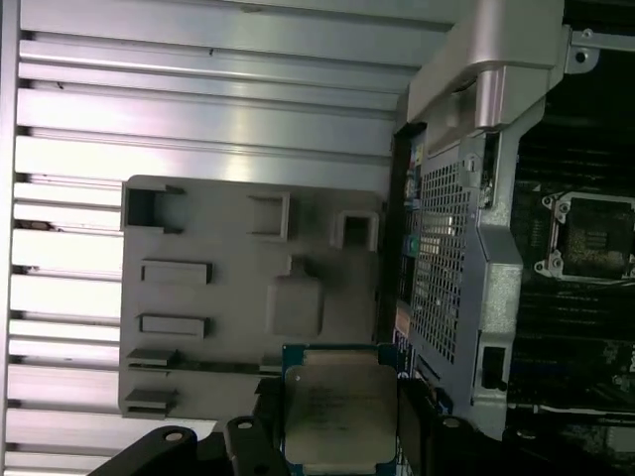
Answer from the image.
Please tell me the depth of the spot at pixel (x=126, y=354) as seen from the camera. 33.5 centimeters
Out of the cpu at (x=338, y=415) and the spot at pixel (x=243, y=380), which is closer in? the cpu at (x=338, y=415)
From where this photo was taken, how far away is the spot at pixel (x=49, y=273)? 33.8 centimeters
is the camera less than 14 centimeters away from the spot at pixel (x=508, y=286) no
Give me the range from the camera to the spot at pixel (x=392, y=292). 33.1 centimeters
